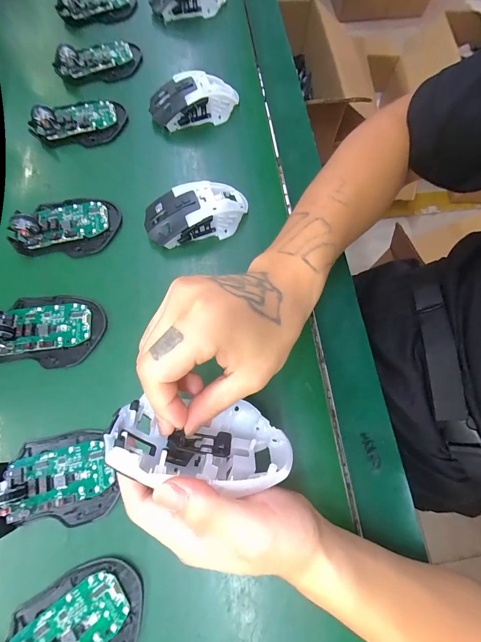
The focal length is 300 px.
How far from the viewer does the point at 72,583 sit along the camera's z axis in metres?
0.237

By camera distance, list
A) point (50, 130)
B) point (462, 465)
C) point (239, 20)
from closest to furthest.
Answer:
point (462, 465)
point (50, 130)
point (239, 20)

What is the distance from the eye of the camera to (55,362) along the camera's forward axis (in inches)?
11.45

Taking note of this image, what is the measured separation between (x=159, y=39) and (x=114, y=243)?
1.115 ft

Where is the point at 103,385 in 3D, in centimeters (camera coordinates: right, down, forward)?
(-13.3, 6.3, 28.8)

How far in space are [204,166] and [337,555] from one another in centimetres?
39.6

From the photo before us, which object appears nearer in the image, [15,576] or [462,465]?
[15,576]

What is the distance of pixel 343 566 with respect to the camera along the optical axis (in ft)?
0.575

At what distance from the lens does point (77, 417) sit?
0.279 m

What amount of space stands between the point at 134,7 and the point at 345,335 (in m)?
0.587

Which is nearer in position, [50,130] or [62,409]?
[62,409]

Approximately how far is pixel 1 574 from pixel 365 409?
33.9cm

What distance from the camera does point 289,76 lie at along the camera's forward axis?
1.367 feet

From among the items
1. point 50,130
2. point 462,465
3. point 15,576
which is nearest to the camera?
point 15,576

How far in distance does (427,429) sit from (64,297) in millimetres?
384

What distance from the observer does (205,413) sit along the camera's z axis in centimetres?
18.6

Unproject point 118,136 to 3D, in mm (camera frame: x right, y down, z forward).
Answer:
(-157, -237, 381)

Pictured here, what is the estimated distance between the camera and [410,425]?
11.47 inches

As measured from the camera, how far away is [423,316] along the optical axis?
12.08 inches

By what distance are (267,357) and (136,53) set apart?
19.40 inches

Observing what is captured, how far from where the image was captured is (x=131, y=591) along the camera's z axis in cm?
23.6

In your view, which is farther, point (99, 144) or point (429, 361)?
point (99, 144)

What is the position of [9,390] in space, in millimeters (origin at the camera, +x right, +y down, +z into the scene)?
(-222, 67, 285)
